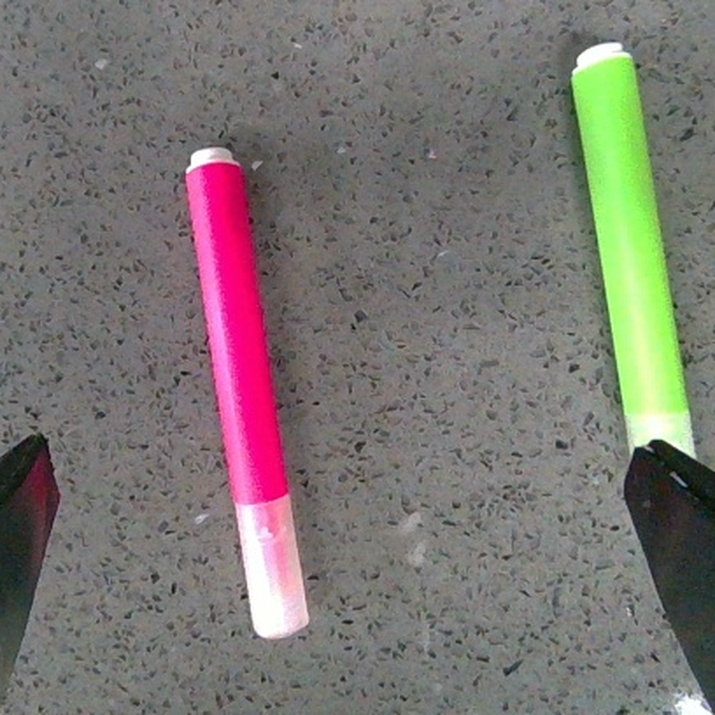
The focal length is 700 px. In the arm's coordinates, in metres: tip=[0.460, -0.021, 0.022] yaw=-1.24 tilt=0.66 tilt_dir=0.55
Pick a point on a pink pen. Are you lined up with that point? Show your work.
Pink pen: pixel (218, 188)
Going straight down, the gripper lands at: (351, 425)
Offset right in the image ~ -0.035 m
Offset up in the image ~ 0.063 m
Image right, in the arm's axes = (cos(yaw), sin(yaw)) = (cos(-1.24), sin(-1.24)) = (0.325, -0.946)
Image up, in the arm's axes = (-sin(yaw), cos(yaw)) = (0.946, 0.325)
Move = offset right * image right + offset up * image up = -0.035 * (0.325, -0.946) + 0.063 * (0.946, 0.325) = (0.048, 0.054) m
New position = tip + move = (0.460, -0.021) + (0.048, 0.054) = (0.508, 0.033) m
Length of the move = sqrt(0.048**2 + 0.054**2) = 0.072 m
Lined up (within 0.02 m)? 0.072 >= 0.02, so no
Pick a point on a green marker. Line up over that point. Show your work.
Green marker: pixel (607, 93)
Going straight down, the gripper lands at: (351, 425)
Offset right in the image ~ 0.064 m
Offset up in the image ~ 0.085 m
Image right, in the arm's axes = (cos(yaw), sin(yaw)) = (cos(-1.24), sin(-1.24)) = (0.325, -0.946)
Image up, in the arm's axes = (-sin(yaw), cos(yaw)) = (0.946, 0.325)
Move = offset right * image right + offset up * image up = 0.064 * (0.325, -0.946) + 0.085 * (0.946, 0.325) = (0.101, -0.033) m
New position = tip + move = (0.460, -0.021) + (0.101, -0.033) = (0.561, -0.054) m
Length of the move = sqrt(0.101**2 + (-0.033)**2) = 0.106 m
Lined up already (within 0.02 m)? 0.106 >= 0.02, so no
